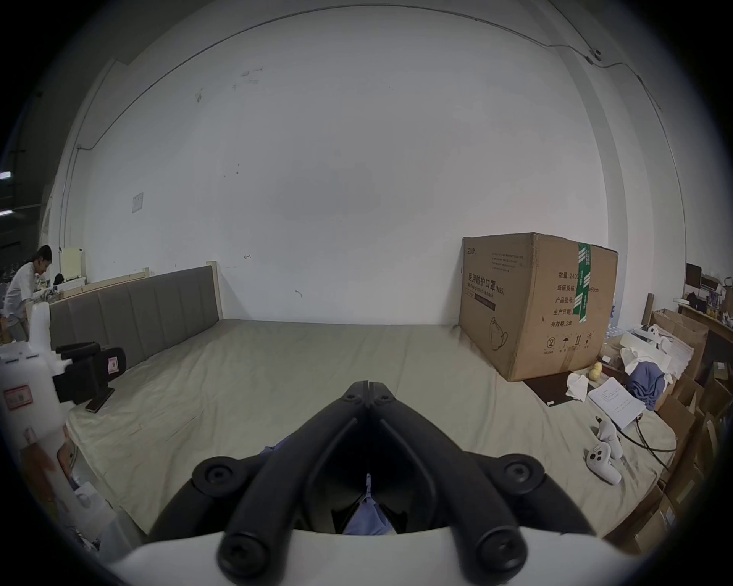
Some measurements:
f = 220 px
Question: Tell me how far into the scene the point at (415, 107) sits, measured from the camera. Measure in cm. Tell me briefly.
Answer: 94.1 cm, roughly.

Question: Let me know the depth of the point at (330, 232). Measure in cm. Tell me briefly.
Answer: It's about 113.8 cm away.

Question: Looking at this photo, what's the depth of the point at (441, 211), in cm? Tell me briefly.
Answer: That's 107.9 cm.

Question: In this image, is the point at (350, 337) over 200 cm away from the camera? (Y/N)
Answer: N

